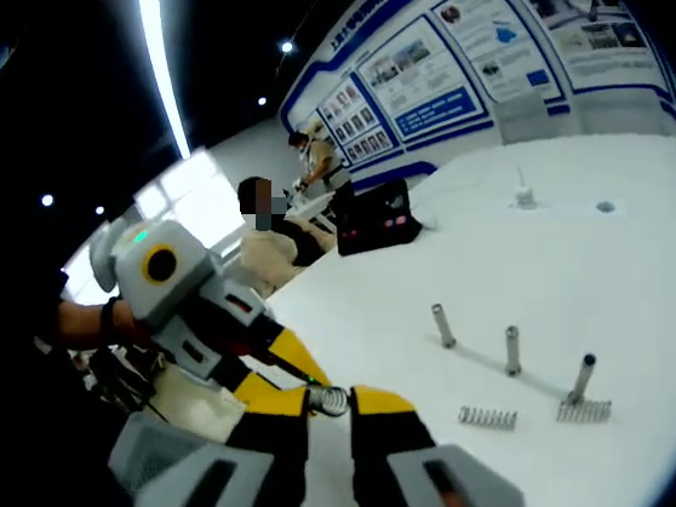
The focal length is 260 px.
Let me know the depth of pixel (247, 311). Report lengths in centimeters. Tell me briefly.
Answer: The estimated depth of pixel (247, 311) from the camera is 17.1cm.
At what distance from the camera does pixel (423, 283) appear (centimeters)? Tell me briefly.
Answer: In this image, the depth of pixel (423, 283) is roughly 38.6cm.
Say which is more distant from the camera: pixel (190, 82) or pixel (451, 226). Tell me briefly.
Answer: Of pixel (190, 82) and pixel (451, 226), the more distant from the viewpoint is pixel (190, 82).
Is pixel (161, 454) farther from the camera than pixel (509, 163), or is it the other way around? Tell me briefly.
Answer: In this photo, of pixel (161, 454) and pixel (509, 163), the more distant one is pixel (509, 163).
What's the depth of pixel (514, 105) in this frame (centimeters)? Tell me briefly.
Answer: Pixel (514, 105) is at a depth of 126.7cm.
